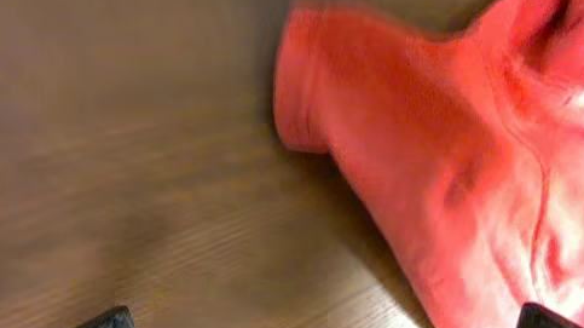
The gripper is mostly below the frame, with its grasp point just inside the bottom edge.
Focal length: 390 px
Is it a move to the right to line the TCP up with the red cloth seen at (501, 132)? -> Yes
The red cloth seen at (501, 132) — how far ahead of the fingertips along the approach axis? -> 0.128 m
